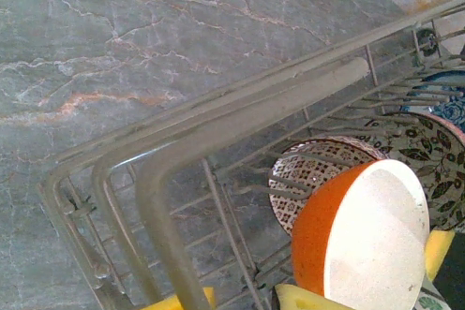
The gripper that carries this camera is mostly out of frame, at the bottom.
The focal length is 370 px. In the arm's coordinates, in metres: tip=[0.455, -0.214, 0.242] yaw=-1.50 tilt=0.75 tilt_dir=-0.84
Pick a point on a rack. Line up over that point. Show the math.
Rack: at (157, 205)
Where the gripper would land: (77, 214)
Error right in the picture ≈ -0.029 m (measured in the arm's xy plane; from this camera angle, the point appears right of the landing spot)
Error up in the picture ≈ 0.029 m
Picture right, in the arm's axes = (cos(yaw), sin(yaw)) = (cos(-1.50), sin(-1.50)) = (0.071, -0.997)
Picture up, in the arm's axes = (-sin(yaw), cos(yaw)) = (0.997, 0.071)
Move = error right × picture right + error up × picture up = -0.029 × (0.071, -0.997) + 0.029 × (0.997, 0.071) = (0.027, 0.031) m
Target = tip + move = (0.455, -0.214) + (0.027, 0.031) = (0.482, -0.183) m
Length of the move = √(0.027² + 0.031²) = 0.041 m
Lined up already (within 0.02 m)? 0.041 ≥ 0.02, so no
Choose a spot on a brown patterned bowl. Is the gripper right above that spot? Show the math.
Brown patterned bowl: at (298, 166)
Where the gripper would land: (77, 214)
Error right in the picture ≈ 0.158 m
Error up in the picture ≈ 0.033 m
Picture right, in the arm's axes = (cos(yaw), sin(yaw)) = (cos(-1.50), sin(-1.50)) = (0.071, -0.997)
Picture up, in the arm's axes = (-sin(yaw), cos(yaw)) = (0.997, 0.071)
Move = error right × picture right + error up × picture up = 0.158 × (0.071, -0.997) + 0.033 × (0.997, 0.071) = (0.044, -0.155) m
Target = tip + move = (0.455, -0.214) + (0.044, -0.155) = (0.499, -0.369) m
Length of the move = √(0.044² + (-0.155)²) = 0.161 m
Lined up (within 0.02 m)? 0.161 ≥ 0.02, so no
